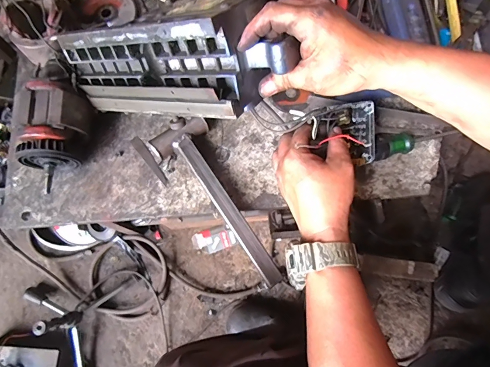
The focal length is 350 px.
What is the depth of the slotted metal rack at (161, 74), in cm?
40.5
